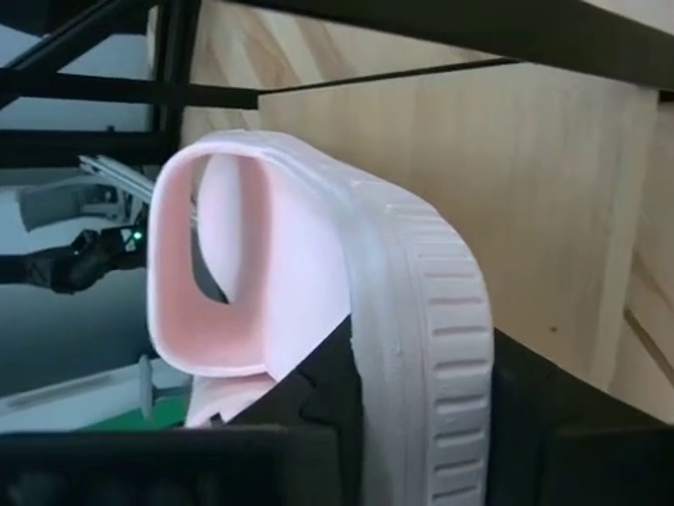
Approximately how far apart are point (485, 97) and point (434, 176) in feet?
0.10

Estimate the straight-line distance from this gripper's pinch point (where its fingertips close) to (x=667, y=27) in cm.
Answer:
10.6

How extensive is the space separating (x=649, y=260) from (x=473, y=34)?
110 mm

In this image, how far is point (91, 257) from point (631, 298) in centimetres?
73.9

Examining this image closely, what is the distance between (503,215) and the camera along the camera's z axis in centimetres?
11.9

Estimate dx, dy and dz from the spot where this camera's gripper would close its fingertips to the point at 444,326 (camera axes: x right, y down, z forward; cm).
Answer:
(-0.2, -0.5, -3.0)

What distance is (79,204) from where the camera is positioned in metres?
3.44

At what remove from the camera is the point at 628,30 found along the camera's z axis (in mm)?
75

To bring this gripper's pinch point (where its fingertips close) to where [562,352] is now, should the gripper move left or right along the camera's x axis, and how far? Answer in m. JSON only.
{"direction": "right", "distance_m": 0.036}

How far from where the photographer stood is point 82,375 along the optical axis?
3.63 m

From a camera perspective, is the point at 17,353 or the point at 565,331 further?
the point at 17,353

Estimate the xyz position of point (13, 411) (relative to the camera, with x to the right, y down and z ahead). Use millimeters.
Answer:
(-2125, 1044, 3211)

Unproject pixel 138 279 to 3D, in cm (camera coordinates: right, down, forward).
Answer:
(-154.0, 20.2, 372.1)

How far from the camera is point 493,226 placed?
12.2cm

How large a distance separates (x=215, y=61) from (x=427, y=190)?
1.165 ft

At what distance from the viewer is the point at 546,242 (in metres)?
0.11

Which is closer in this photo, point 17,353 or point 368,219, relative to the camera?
point 368,219

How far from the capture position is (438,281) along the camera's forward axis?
81 millimetres

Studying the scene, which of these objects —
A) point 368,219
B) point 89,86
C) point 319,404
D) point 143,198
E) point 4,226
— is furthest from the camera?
point 4,226

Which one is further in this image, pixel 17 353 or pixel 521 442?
pixel 17 353

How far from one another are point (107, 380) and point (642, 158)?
152.45 inches

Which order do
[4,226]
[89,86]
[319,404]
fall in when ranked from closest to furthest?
1. [319,404]
2. [89,86]
3. [4,226]

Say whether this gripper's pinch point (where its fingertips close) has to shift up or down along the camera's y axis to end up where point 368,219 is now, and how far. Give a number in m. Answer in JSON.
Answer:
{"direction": "up", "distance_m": 0.024}

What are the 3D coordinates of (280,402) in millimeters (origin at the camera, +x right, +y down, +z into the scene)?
(-8, 21, 66)

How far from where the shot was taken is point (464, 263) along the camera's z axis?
84 millimetres

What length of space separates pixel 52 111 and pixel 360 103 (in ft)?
1.61

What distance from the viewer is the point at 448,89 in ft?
0.42
